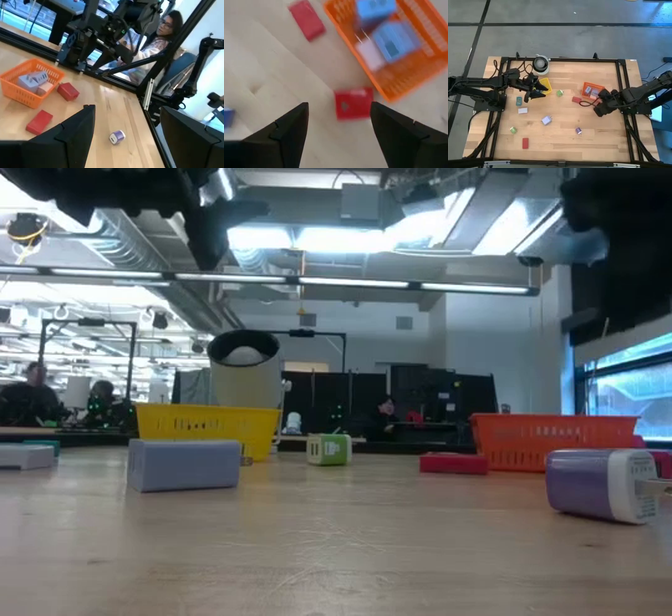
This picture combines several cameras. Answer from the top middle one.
Counting only the direction the gripper points, the red block at [353, 103] is ahead of the jaw tips by 3.6 inches.
The orange basket at [397, 44] sits 7.5 inches from the camera.
The red block at [353, 103] lies to the gripper's right.
Lining the jaws up with the orange basket at [397, 44] requires a translation of 3.1 inches right and 1.4 inches up.
